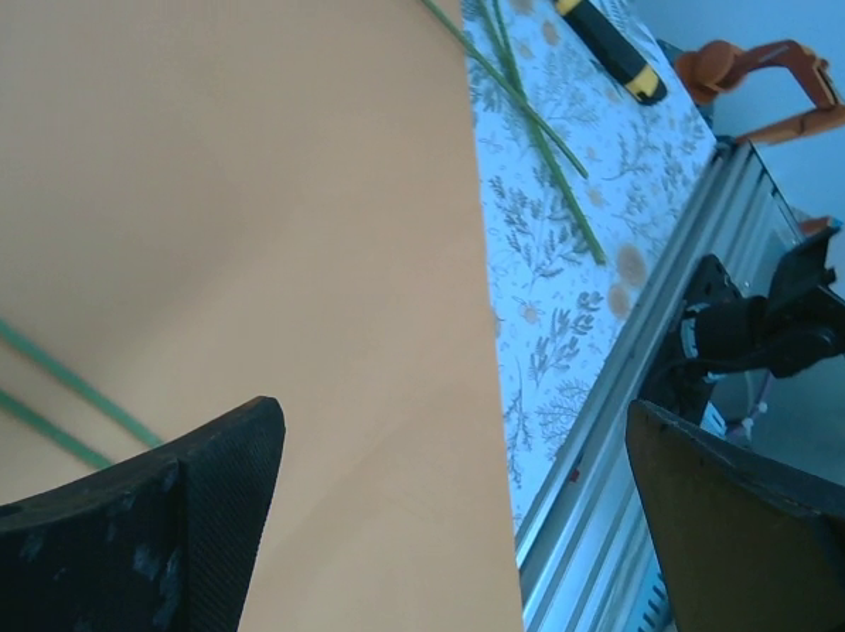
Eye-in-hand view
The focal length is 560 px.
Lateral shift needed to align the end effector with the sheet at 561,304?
8.2 cm right.

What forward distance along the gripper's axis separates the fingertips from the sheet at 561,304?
20.9 cm.

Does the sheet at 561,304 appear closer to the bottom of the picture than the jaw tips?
No.

